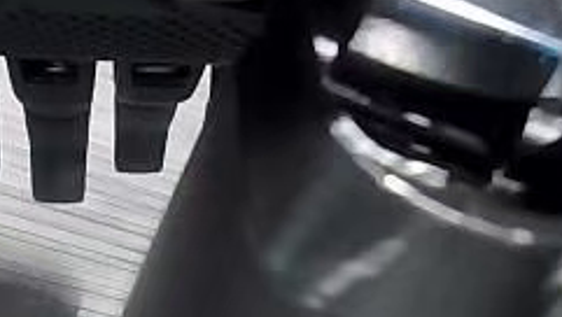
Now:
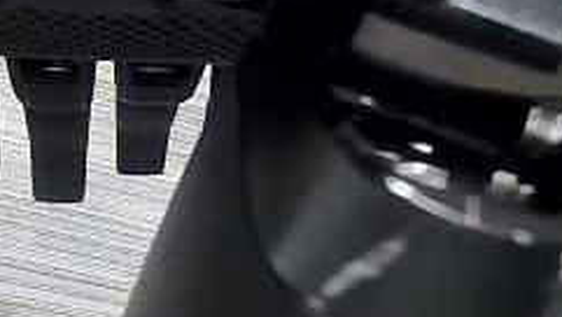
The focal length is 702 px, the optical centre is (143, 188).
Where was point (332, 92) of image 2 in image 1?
on the gripper
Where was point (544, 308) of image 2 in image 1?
on the gripper
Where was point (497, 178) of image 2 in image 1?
on the gripper
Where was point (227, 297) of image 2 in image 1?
on the gripper
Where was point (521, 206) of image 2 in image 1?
on the gripper
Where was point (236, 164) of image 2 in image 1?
on the gripper
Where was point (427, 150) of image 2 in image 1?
on the gripper
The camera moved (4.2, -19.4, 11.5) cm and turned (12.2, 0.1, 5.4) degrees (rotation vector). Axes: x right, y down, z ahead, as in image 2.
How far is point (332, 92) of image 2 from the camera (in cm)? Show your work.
Same point in image 1: it moves with the camera, so can't triangulate
Depth by eye ≈ 7.1 cm
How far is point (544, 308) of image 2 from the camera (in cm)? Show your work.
Same point in image 1: it moves with the camera, so can't triangulate
Depth by eye ≈ 6.6 cm
